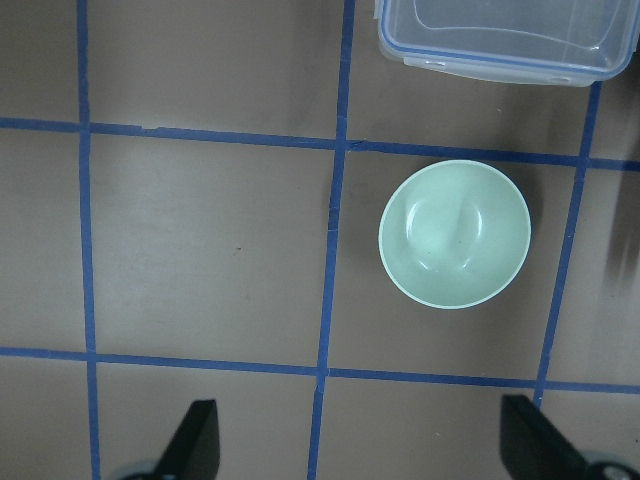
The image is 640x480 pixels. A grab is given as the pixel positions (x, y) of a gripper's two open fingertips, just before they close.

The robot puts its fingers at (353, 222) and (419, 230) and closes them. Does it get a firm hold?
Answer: Yes

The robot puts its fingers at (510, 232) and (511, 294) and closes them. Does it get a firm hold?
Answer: No

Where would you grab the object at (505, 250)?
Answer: [[443, 255], [443, 319]]

